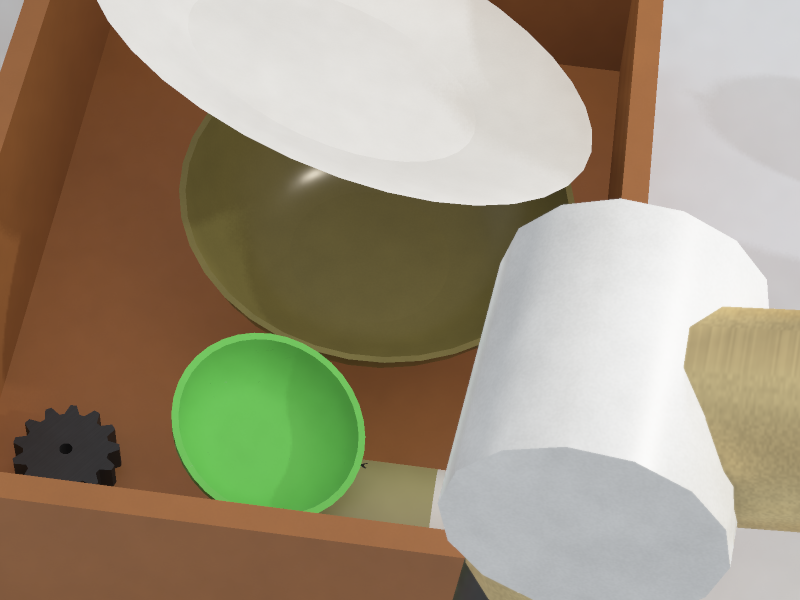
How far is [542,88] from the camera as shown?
3.480 ft

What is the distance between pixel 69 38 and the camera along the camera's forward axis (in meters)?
1.094

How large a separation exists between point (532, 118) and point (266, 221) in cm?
13.9

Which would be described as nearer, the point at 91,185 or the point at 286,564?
the point at 286,564

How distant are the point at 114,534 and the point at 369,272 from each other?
0.231 m

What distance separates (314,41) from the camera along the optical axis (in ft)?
3.390

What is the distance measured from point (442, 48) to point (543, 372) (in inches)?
21.73

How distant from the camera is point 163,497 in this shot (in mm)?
872

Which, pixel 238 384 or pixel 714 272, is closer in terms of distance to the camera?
pixel 714 272

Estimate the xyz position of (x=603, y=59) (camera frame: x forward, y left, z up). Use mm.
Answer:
(1183, -109, 129)

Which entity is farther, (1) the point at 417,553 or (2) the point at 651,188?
(2) the point at 651,188

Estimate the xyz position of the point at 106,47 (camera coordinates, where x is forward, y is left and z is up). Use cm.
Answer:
(118.5, 15.8, 13.6)

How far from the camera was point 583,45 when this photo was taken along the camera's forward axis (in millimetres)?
1176

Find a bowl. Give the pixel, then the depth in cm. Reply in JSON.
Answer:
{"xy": [267, 424], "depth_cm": 95.1}

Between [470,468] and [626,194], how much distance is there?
1.496 feet

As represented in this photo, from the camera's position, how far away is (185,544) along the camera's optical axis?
879mm

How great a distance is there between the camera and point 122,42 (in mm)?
1187

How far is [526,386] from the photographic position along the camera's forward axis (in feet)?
1.775
